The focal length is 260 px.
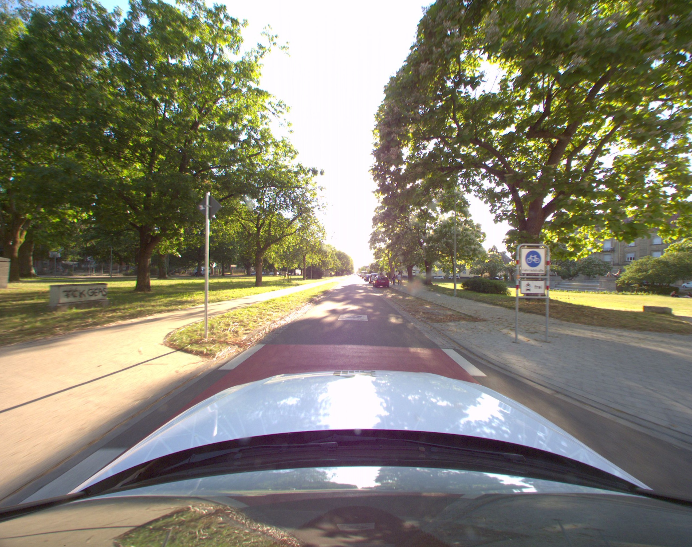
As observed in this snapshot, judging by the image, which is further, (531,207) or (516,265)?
(531,207)

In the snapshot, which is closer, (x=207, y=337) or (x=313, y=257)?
(x=207, y=337)

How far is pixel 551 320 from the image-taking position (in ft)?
28.0

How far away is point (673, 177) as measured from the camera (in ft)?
30.5

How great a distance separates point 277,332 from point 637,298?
43344mm

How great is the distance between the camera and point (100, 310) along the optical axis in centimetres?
768

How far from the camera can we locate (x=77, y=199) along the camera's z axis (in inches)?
358

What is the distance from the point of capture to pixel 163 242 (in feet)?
47.6

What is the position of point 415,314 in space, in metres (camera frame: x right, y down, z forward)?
(2.58, 1.66, 10.30)

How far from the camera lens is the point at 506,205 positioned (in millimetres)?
16428

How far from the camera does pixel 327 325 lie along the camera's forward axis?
7361 millimetres

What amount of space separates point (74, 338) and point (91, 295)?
4325 millimetres

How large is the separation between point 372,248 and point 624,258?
7310 cm

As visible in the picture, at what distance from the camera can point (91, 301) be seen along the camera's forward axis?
8.21m

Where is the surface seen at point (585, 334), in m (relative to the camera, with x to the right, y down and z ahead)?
(5.92, 1.55, 6.53)

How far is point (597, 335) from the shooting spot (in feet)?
21.0

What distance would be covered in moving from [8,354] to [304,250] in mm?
35622

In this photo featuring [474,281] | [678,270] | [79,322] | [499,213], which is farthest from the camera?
[678,270]

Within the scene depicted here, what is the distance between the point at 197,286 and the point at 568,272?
77.9 m

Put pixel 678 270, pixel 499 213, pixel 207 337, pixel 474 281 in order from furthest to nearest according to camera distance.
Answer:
pixel 678 270 > pixel 474 281 > pixel 499 213 > pixel 207 337

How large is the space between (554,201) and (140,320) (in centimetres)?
1398

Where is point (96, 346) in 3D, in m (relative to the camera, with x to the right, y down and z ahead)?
(-4.57, 1.33, 4.66)

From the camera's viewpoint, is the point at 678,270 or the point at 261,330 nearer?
the point at 261,330
